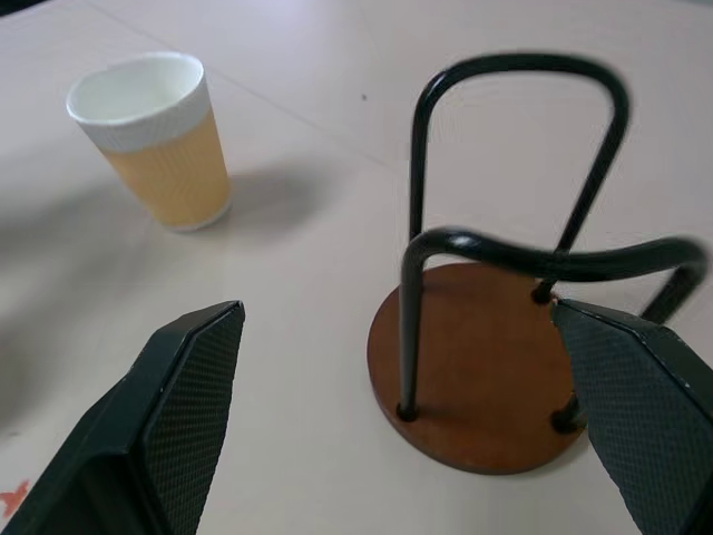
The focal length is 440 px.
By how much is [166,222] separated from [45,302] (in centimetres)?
8.4

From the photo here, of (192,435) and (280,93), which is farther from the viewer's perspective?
(280,93)

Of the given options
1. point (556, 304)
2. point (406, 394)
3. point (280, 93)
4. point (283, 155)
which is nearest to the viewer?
point (556, 304)

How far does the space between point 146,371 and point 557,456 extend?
0.561ft

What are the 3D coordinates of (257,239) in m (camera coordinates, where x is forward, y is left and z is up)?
(0.285, 0.060, 0.019)

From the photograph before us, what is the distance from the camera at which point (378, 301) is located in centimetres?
24.4

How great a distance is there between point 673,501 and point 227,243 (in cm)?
25.8

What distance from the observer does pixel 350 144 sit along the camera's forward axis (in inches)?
13.42

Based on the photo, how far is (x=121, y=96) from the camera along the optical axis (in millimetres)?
258

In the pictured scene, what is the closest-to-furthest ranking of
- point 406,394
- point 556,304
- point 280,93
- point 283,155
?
point 556,304, point 406,394, point 283,155, point 280,93

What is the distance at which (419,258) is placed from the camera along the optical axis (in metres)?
0.110

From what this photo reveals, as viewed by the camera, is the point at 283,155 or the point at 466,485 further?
the point at 283,155

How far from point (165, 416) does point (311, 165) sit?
28.3cm

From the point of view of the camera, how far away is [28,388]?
226 millimetres

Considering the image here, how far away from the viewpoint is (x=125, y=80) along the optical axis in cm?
26.0

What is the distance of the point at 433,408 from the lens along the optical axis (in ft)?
0.641

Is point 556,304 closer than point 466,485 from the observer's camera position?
Yes

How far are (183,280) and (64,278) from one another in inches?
3.04

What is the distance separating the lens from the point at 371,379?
0.207 meters

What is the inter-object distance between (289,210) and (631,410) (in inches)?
9.87

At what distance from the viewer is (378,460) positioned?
0.192 m

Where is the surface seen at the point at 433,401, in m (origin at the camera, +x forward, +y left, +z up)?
(0.197, -0.037, -0.060)

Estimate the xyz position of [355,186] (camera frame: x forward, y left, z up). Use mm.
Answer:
(310, -4, 57)
